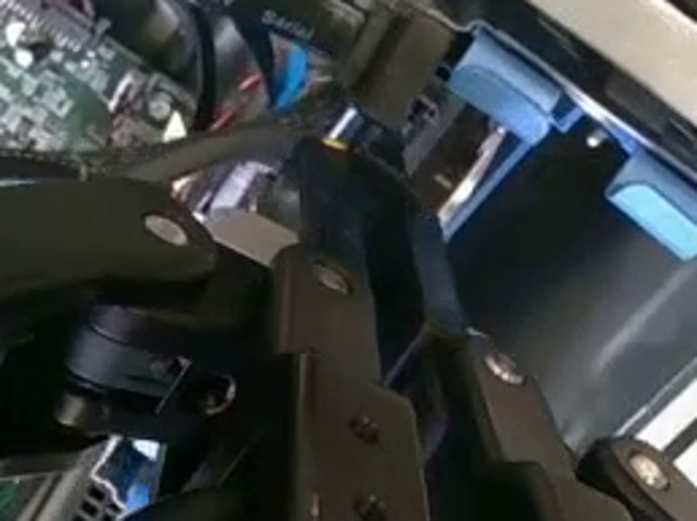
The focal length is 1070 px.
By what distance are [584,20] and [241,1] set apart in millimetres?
49

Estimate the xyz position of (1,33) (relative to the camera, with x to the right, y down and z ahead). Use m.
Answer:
(-0.101, -0.066, 0.309)

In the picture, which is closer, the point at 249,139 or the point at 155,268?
the point at 155,268

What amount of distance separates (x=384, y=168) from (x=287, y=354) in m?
0.064

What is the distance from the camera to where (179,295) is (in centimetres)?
10.9

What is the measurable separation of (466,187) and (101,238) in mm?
87

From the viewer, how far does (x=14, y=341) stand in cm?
9.9

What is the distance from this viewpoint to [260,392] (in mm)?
103

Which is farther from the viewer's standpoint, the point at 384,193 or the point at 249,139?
the point at 249,139

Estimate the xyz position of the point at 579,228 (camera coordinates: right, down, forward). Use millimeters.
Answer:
(50, -7, 234)

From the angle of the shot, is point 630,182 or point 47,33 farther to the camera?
point 47,33

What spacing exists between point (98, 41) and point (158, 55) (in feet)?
0.057

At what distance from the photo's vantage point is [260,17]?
0.126 meters

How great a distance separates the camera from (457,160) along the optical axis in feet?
0.575

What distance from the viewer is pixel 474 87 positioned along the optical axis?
0.160m

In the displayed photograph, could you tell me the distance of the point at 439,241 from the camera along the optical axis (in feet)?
0.485

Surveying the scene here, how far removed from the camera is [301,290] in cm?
11.9

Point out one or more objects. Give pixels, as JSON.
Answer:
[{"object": "disk wire", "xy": [390, 55]}]
